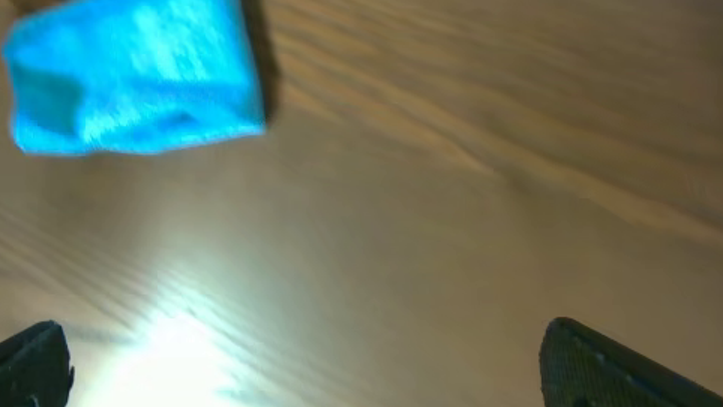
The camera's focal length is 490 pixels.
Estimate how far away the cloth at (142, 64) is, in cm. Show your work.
Real span ≈ 14.0 cm
Opposite edges: (14, 89), (249, 44)
Span in the image = √((249 − 14)² + (89 − 44)²) = 239 px
Distance = focal length × real span / span in the image = 490 × 14.0 / 239 = 28.7 cm
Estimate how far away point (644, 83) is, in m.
0.284
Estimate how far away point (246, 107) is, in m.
0.298
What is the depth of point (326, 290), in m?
0.303
